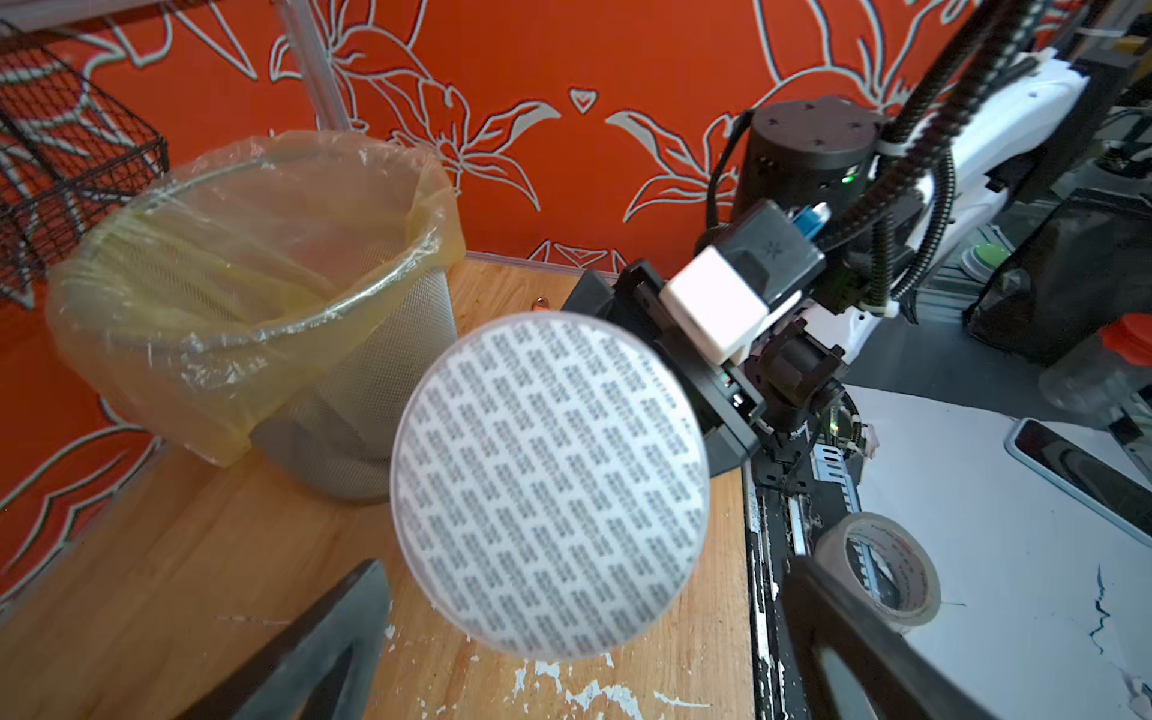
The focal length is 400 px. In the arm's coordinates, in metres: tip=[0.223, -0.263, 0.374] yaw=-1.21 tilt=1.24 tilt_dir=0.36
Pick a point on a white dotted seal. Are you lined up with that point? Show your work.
White dotted seal: pixel (548, 486)
Going straight down, the gripper lands at: (583, 608)
Error right in the picture: about -0.010 m
Error up in the picture: about 0.024 m
Picture right, in the arm's axes = (cos(yaw), sin(yaw)) = (cos(-1.21), sin(-1.21)) = (0.353, -0.936)
Picture up, in the arm's axes = (-sin(yaw), cos(yaw)) = (0.936, 0.353)
Move = error right * picture right + error up * picture up = -0.010 * (0.353, -0.936) + 0.024 * (0.936, 0.353) = (0.019, 0.018) m
New position = tip + move = (0.223, -0.263) + (0.019, 0.018) = (0.242, -0.245) m
Distance to move = sqrt(0.019^2 + 0.018^2) = 0.026 m
Lined up (within 0.02 m)? 0.026 >= 0.02, so no
